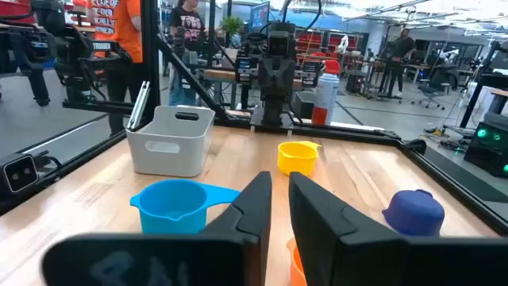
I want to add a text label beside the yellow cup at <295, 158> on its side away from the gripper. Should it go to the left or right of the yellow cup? Right
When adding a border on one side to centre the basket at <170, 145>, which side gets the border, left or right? Left
